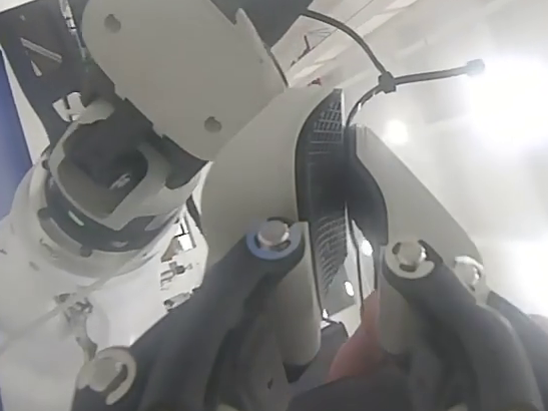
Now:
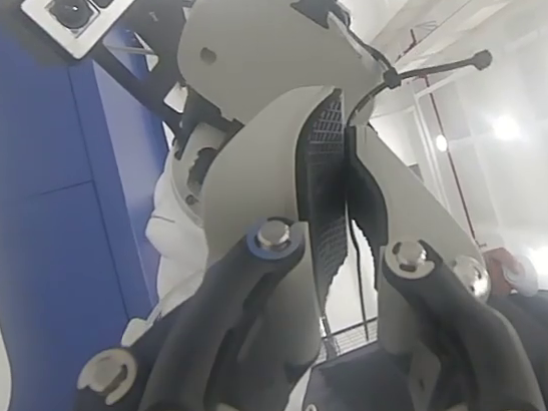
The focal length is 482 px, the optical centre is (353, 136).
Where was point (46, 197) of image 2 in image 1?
out of view
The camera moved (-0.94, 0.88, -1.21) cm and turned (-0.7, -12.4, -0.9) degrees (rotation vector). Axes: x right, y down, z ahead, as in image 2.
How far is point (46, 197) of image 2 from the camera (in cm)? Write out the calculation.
Match in image 1: out of view, so can't triangulate
Depth ≈ 57.4 cm
